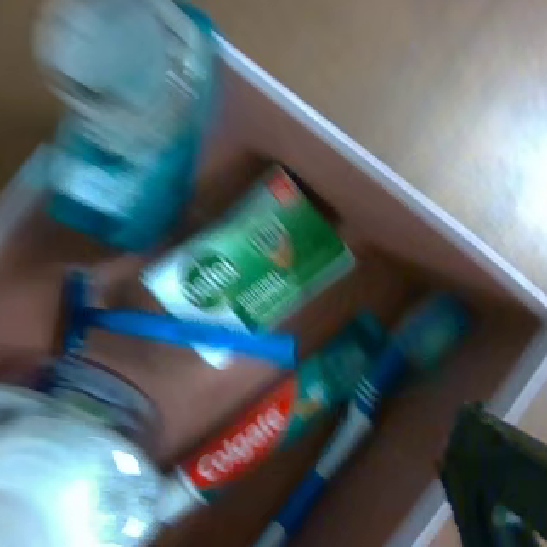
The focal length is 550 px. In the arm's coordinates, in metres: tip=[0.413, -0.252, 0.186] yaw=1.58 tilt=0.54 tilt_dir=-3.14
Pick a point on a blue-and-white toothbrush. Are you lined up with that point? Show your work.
Blue-and-white toothbrush: at (432, 328)
Going straight down, the gripper lands at: (190, 341)
Gap right in the picture: about 0.119 m
Gap up in the picture: about 0.006 m
Picture right, in the arm's axes = (cos(yaw), sin(yaw)) = (cos(1.58), sin(1.58)) = (-0.009, 1.000)
Picture up, in the arm's axes = (-sin(yaw), cos(yaw)) = (-1.000, -0.009)
Move = gap right * picture right + gap up * picture up = 0.119 * (-0.009, 1.000) + 0.006 * (-1.000, -0.009) = (-0.007, 0.119) m
Goal = tip + move = (0.413, -0.252) + (-0.007, 0.119) = (0.406, -0.133) m
Length of the move = sqrt((-0.007)^2 + 0.119^2) = 0.119 m
Lined up (within 0.02 m)? 0.119 >= 0.02, so no
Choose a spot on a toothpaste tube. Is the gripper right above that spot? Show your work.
Toothpaste tube: at (318, 386)
Going straight down, the gripper lands at: (190, 341)
Gap right in the picture: about 0.064 m
Gap up in the picture: about -0.023 m
Picture right, in the arm's axes = (cos(yaw), sin(yaw)) = (cos(1.58), sin(1.58)) = (-0.009, 1.000)
Picture up, in the arm's axes = (-sin(yaw), cos(yaw)) = (-1.000, -0.009)
Move = gap right * picture right + gap up * picture up = 0.064 * (-0.009, 1.000) + (-0.023) * (-1.000, -0.009) = (0.022, 0.064) m
Goal = tip + move = (0.413, -0.252) + (0.022, 0.064) = (0.435, -0.188) m
Length of the move = sqrt(0.022^2 + 0.064^2) = 0.068 m
Lined up (within 0.02 m)? 0.068 >= 0.02, so no
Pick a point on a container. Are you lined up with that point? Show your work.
Container: at (518, 340)
Going straight down, the gripper lands at: (190, 341)
Gap right in the picture: about 0.132 m
Gap up in the picture: about 0.006 m
Picture right, in the arm's axes = (cos(yaw), sin(yaw)) = (cos(1.58), sin(1.58)) = (-0.009, 1.000)
Picture up, in the arm's axes = (-sin(yaw), cos(yaw)) = (-1.000, -0.009)
Move = gap right * picture right + gap up * picture up = 0.132 * (-0.009, 1.000) + 0.006 * (-1.000, -0.009) = (-0.007, 0.132) m
Goal = tip + move = (0.413, -0.252) + (-0.007, 0.132) = (0.406, -0.120) m
Length of the move = sqrt((-0.007)^2 + 0.132^2) = 0.132 m
Lined up (within 0.02 m)? 0.132 >= 0.02, so no
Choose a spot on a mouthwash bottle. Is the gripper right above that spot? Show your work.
Mouthwash bottle: at (126, 39)
Going straight down, the gripper lands at: (190, 341)
Gap right in the picture: about -0.013 m
Gap up in the picture: about 0.076 m
Picture right, in the arm's axes = (cos(yaw), sin(yaw)) = (cos(1.58), sin(1.58)) = (-0.009, 1.000)
Picture up, in the arm's axes = (-sin(yaw), cos(yaw)) = (-1.000, -0.009)
Move = gap right * picture right + gap up * picture up = -0.013 * (-0.009, 1.000) + 0.076 * (-1.000, -0.009) = (-0.076, -0.014) m
Goal = tip + move = (0.413, -0.252) + (-0.076, -0.014) = (0.337, -0.266) m
Length of the move = sqrt((-0.076)^2 + (-0.014)^2) = 0.077 m
Lined up (within 0.02 m)? 0.077 >= 0.02, so no
